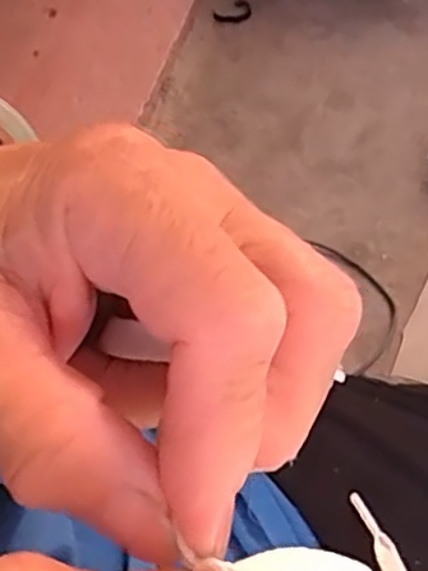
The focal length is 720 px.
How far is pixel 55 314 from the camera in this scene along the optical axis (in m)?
0.141

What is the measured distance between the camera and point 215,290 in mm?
116

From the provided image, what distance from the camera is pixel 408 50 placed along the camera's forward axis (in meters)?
0.982

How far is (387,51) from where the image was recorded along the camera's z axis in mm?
995

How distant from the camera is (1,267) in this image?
0.139m

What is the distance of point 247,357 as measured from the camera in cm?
11.6

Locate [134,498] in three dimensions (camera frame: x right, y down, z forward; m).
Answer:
(-0.013, 0.035, 0.126)

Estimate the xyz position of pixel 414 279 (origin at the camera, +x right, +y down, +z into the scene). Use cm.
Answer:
(21.8, -0.7, 76.4)

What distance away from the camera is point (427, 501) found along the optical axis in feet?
0.989

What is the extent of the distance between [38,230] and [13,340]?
20 mm

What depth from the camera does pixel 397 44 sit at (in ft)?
3.246

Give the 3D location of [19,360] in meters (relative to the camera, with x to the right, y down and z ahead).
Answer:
(-0.033, 0.013, 0.132)

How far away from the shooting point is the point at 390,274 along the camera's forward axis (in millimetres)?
770
